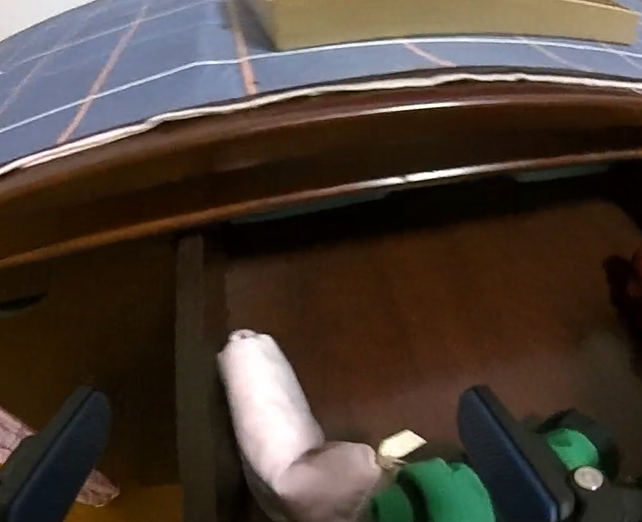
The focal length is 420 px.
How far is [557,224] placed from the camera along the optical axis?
30.9 centimetres

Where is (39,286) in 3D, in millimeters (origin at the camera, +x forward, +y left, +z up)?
(254, 204, -18)

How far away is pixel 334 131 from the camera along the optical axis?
0.17m

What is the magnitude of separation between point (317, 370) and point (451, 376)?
0.263 feet

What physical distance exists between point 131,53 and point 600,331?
0.38 m

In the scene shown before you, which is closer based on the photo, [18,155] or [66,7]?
[18,155]

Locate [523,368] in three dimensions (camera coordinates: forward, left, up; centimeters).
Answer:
(23.2, -12.7, -6.5)

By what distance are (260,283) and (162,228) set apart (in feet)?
0.35

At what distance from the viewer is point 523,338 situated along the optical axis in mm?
246

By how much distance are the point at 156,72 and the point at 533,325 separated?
28.1cm

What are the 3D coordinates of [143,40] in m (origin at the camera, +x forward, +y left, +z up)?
(0.264, 0.130, 0.169)

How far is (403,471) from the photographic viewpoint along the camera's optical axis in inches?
5.91

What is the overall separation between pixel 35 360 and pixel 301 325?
0.27m

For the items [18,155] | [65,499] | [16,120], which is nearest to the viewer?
[65,499]

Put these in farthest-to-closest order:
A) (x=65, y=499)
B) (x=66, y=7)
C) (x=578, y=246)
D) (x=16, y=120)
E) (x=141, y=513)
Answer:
1. (x=141, y=513)
2. (x=66, y=7)
3. (x=578, y=246)
4. (x=16, y=120)
5. (x=65, y=499)

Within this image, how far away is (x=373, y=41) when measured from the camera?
0.690 feet

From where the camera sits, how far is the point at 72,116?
181 millimetres

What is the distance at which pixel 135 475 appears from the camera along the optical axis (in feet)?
2.03

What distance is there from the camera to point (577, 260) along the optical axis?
0.932 ft

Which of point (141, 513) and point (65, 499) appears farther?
point (141, 513)

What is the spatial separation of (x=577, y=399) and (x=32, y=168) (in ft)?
1.06

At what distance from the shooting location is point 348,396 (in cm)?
23.1

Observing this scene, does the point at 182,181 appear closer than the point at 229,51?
Yes
